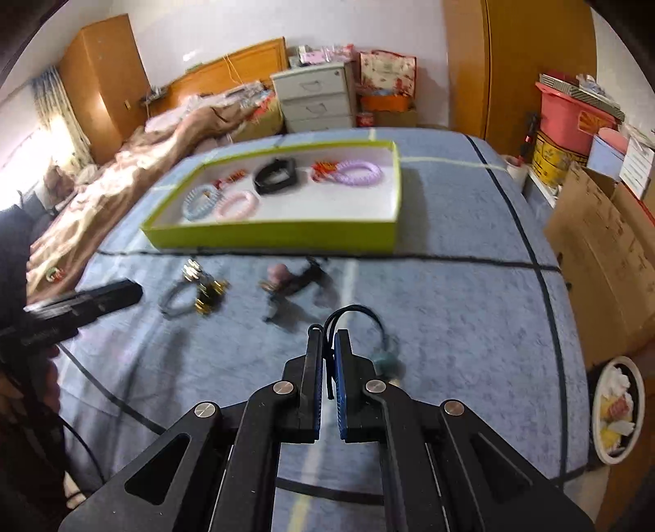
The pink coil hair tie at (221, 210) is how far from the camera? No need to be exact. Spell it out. twenty-six centimetres
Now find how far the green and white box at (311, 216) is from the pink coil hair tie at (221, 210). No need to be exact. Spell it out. eleven centimetres
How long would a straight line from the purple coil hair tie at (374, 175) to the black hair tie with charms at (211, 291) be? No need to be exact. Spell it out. twenty centimetres
